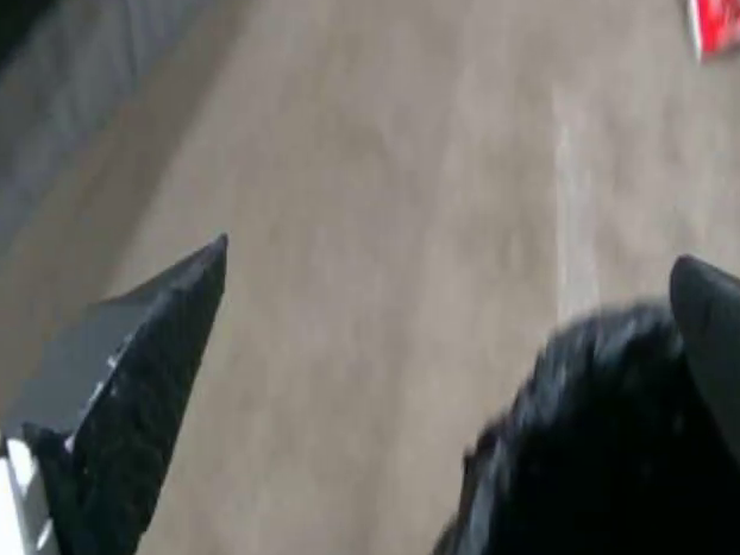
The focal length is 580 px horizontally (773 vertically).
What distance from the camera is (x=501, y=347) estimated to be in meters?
0.578

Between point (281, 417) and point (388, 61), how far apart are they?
0.427m

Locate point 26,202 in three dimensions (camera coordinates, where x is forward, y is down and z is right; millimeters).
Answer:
(630, -60, -361)

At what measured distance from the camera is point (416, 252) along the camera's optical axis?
2.091ft

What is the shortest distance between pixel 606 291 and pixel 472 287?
0.145m

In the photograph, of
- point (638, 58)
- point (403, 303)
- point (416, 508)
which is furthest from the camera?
point (638, 58)

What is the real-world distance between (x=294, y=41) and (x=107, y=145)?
0.882 ft

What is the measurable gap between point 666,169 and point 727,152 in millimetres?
94

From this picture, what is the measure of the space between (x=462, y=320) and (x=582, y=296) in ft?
0.442

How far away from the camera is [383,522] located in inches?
19.45

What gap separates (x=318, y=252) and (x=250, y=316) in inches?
3.63

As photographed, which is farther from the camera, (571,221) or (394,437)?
(571,221)

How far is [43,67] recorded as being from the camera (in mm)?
617

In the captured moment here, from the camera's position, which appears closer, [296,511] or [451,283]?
[296,511]

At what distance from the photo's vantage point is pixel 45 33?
1.985 ft

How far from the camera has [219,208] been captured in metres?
0.665

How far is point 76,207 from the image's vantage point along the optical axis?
0.665 meters

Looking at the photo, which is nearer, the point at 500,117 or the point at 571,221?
the point at 571,221

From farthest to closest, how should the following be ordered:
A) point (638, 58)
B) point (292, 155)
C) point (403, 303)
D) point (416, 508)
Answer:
point (638, 58) > point (292, 155) > point (403, 303) > point (416, 508)

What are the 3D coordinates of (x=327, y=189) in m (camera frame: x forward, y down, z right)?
(0.682, -0.077, -0.047)

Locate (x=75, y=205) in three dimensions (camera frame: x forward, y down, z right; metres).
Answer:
(0.664, -0.061, -0.328)

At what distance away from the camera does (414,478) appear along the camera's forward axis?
20.16 inches

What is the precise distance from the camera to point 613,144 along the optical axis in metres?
0.723
